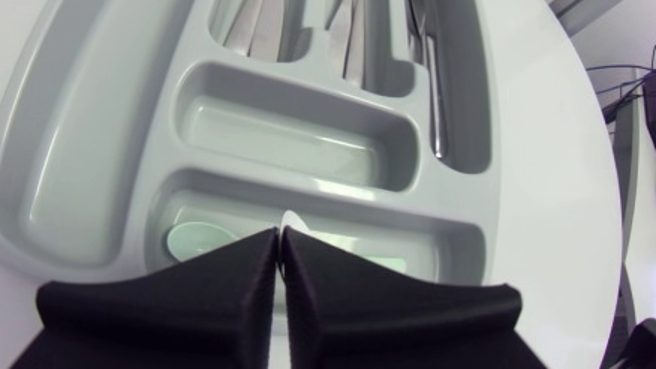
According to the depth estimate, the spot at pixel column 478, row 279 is 194 mm from the camera.
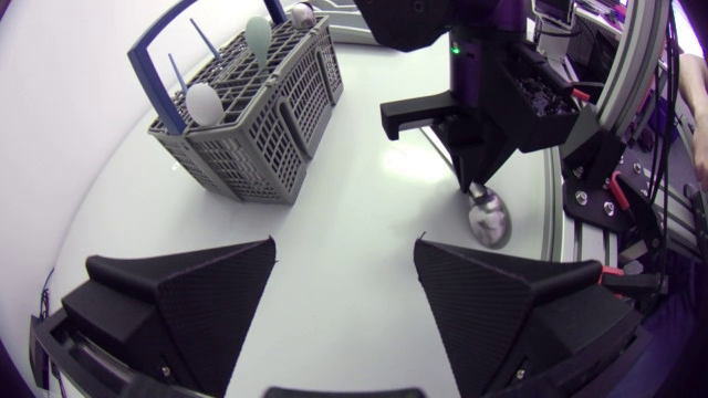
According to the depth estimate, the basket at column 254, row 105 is 174 mm from the camera.
